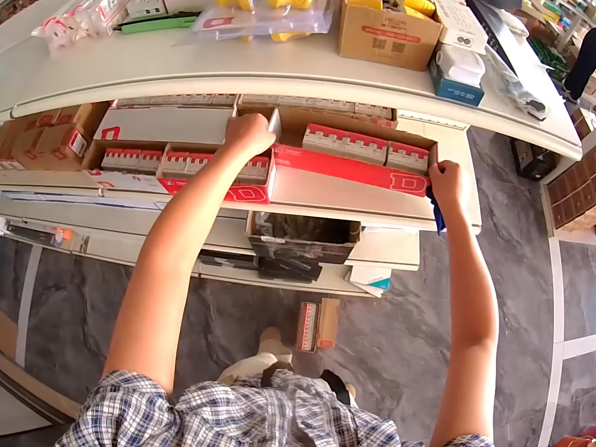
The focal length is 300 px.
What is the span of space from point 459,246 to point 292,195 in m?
0.33

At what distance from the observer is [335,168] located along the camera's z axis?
1.868ft

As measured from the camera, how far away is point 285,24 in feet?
0.87

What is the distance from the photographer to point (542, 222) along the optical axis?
1712 mm

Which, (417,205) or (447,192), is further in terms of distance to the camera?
(417,205)

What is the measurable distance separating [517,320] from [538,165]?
3.777 ft

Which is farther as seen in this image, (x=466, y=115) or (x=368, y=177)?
(x=368, y=177)

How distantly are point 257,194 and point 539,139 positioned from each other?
0.48 meters

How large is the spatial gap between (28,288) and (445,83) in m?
2.37

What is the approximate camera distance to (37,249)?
4.937 feet

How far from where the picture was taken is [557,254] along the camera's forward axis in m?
1.60

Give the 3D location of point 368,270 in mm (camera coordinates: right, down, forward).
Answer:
(316, 209, 1302)

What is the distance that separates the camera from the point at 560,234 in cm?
166.4

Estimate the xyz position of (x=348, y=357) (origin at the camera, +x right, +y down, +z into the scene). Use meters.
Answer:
(0.259, 0.673, 1.382)

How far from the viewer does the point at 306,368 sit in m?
1.27

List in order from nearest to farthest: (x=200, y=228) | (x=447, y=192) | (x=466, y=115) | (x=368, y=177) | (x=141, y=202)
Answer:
(x=466, y=115) → (x=200, y=228) → (x=447, y=192) → (x=368, y=177) → (x=141, y=202)

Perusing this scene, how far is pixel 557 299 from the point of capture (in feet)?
4.89

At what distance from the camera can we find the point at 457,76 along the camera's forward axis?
25.4cm

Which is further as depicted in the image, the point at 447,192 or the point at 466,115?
the point at 447,192

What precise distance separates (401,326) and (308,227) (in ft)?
3.17

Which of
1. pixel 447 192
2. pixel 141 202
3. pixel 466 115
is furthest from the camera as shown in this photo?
pixel 141 202

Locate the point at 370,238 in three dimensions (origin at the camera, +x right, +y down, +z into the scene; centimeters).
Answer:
(23.3, 4.7, 94.2)

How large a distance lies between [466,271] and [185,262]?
0.40 m
